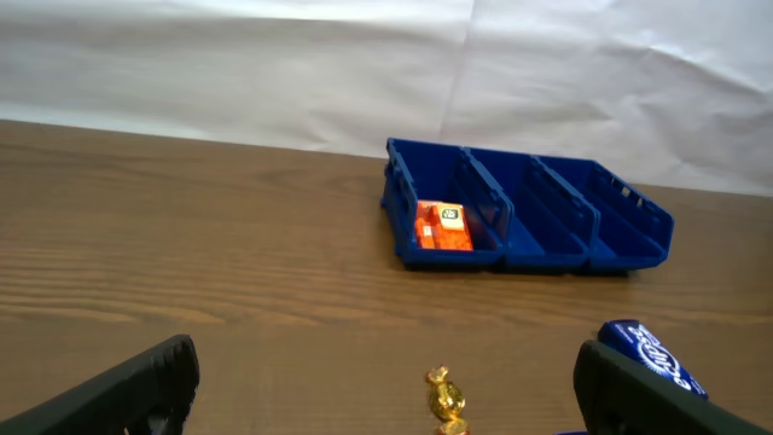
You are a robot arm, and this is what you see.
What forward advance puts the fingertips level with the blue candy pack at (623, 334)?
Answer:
Close to 195 mm.
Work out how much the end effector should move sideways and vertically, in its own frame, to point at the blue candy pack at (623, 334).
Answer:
You'd move 197 mm to the right and 162 mm down.
